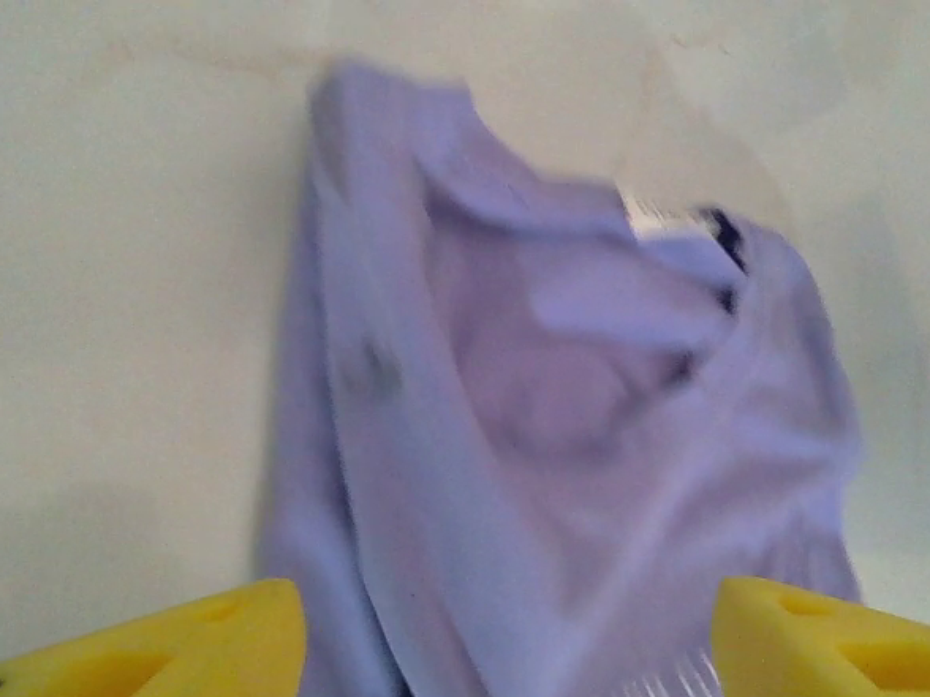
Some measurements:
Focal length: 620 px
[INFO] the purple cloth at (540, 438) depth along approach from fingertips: 98 millimetres
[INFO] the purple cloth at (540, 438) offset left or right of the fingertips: 11 millimetres to the right
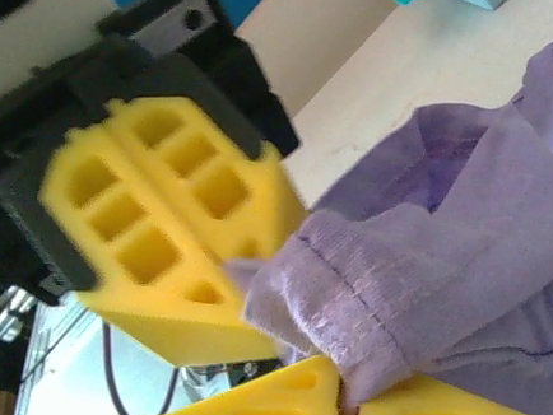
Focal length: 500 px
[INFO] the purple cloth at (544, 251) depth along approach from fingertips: 16 millimetres
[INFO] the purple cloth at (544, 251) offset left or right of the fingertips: 39 millimetres to the right
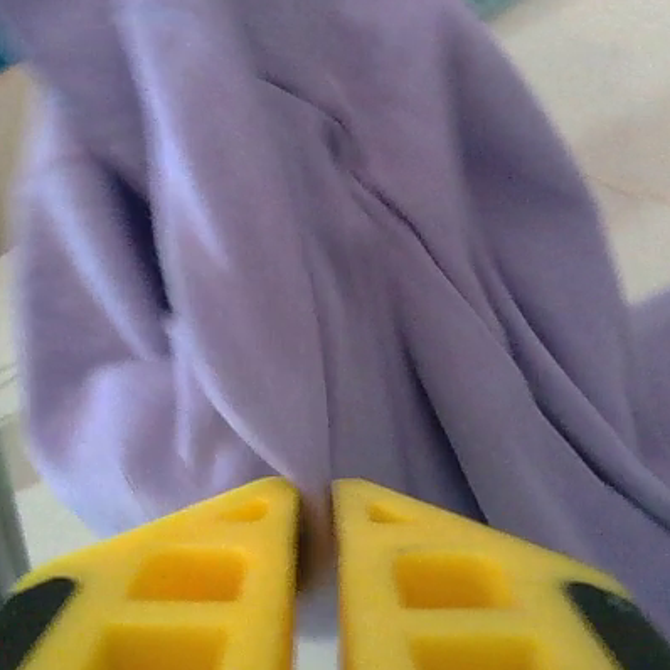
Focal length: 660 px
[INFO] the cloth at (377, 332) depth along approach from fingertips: 41 millimetres
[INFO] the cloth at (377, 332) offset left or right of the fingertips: 11 millimetres to the right
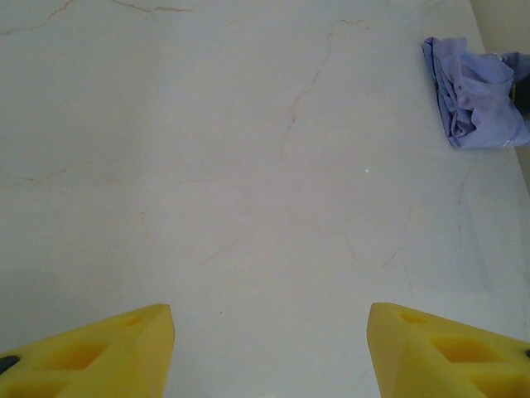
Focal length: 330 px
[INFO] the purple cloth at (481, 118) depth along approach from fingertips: 330 millimetres
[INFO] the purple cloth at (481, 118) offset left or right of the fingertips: 260 millimetres to the right
